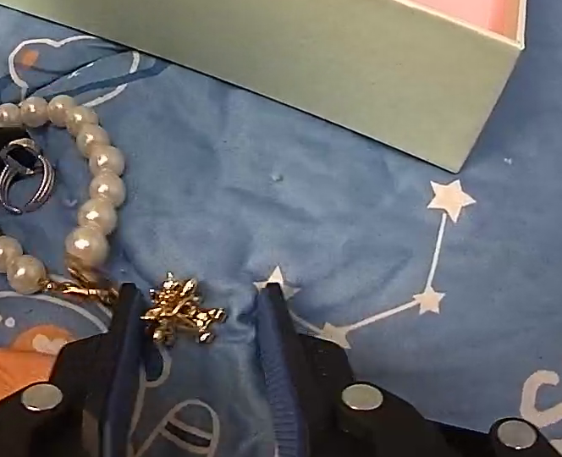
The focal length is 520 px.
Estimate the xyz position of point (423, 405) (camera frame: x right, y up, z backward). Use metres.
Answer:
(0.034, -0.041, -0.114)

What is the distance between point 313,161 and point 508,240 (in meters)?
0.060

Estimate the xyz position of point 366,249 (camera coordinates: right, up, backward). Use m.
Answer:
(0.022, -0.006, -0.133)

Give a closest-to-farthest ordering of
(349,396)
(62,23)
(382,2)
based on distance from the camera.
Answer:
(349,396)
(382,2)
(62,23)

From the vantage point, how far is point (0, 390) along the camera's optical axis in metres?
0.104

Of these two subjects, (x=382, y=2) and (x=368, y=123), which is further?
(x=368, y=123)

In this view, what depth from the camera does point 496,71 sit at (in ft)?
0.362

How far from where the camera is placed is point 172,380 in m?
0.113

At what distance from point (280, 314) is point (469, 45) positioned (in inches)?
2.86

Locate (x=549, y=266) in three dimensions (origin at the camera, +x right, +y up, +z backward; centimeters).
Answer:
(7.5, -1.2, -13.1)

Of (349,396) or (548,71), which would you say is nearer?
(349,396)

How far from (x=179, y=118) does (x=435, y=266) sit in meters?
0.084

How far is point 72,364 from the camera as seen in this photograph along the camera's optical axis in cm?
8.4

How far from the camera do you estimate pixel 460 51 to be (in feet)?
0.363

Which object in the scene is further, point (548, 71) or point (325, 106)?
point (548, 71)

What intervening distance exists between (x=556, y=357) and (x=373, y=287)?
0.054 meters

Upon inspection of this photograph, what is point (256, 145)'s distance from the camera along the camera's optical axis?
147 mm

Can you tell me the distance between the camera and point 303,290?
0.126m

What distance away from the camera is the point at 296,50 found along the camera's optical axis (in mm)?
133

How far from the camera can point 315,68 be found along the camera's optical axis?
13.6 cm

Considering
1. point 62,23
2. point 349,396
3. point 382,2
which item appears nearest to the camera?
point 349,396

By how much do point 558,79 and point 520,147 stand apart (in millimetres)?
43

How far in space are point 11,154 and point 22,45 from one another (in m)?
0.053
